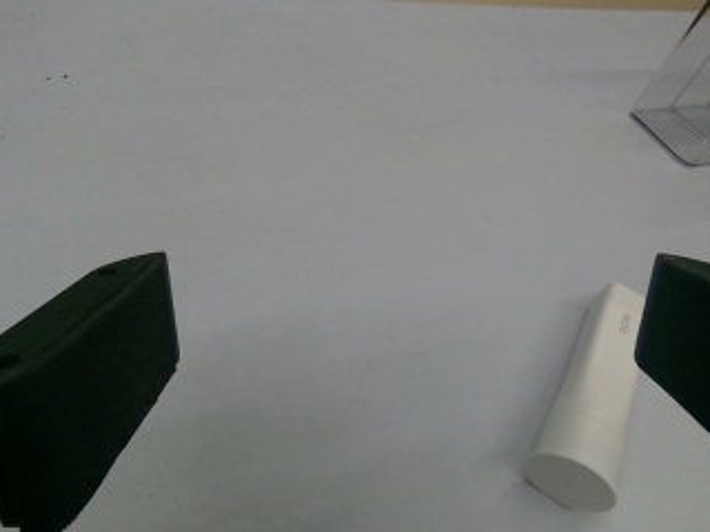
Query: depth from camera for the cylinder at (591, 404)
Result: ~0.15 meters.
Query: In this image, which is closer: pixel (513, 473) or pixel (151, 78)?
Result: Pixel (513, 473).
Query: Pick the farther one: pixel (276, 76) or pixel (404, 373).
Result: Pixel (276, 76).
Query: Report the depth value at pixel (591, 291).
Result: ~0.22 meters.
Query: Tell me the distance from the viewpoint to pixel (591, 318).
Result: ~0.19 meters.
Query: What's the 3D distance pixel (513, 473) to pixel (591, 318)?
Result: ~0.07 meters.
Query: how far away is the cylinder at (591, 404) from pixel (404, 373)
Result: ~0.06 meters.
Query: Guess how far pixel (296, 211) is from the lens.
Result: ~0.22 meters.
